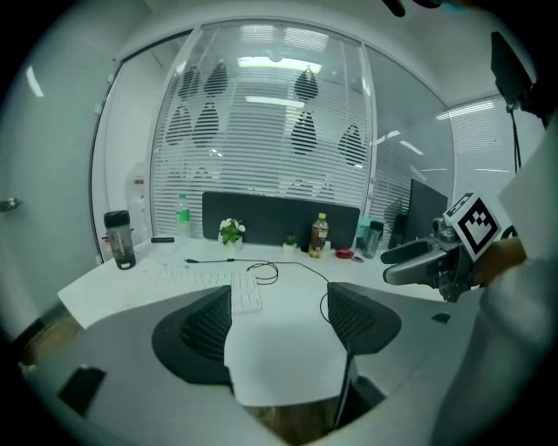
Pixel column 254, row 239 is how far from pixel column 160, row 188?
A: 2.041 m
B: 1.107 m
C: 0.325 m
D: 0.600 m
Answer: D
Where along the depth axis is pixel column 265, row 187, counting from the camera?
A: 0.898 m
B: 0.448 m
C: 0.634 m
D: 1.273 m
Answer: C
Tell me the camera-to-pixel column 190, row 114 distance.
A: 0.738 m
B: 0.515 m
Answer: B
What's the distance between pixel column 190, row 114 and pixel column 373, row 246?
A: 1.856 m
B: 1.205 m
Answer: B
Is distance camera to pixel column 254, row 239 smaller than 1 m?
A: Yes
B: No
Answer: A
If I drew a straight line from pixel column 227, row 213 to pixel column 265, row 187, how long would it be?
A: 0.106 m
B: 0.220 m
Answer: B
